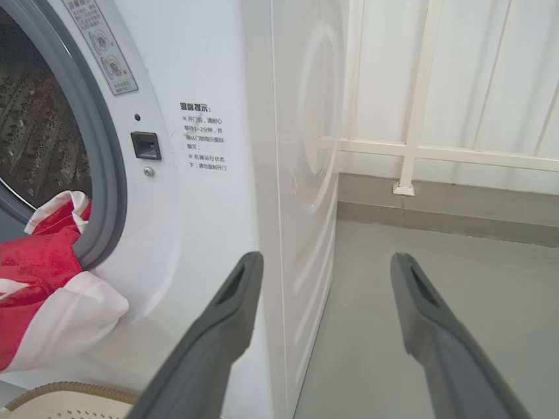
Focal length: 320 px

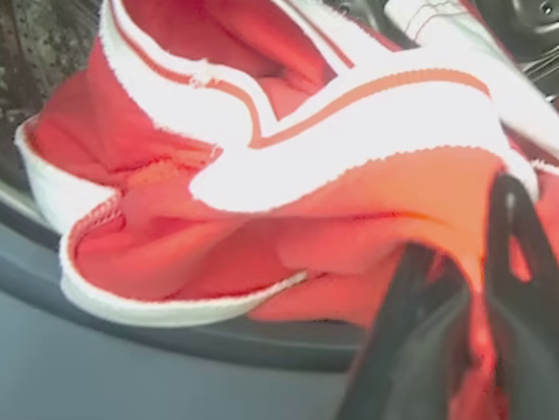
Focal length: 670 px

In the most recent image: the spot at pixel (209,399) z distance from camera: 0.236 m
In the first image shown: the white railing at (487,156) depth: 1.045 m
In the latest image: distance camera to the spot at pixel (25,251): 0.260 m
